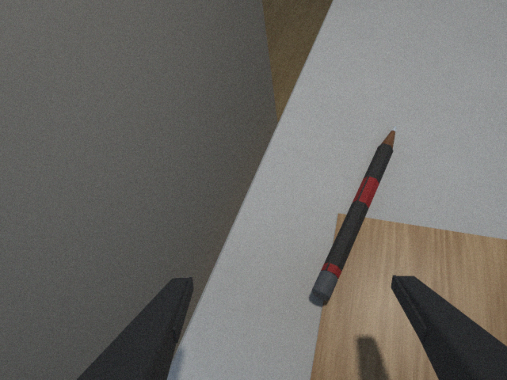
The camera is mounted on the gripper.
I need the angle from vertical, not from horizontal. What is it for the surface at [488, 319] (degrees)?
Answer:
90
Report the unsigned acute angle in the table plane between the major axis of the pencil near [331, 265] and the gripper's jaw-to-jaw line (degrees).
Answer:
61
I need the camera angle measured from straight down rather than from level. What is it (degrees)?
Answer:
36
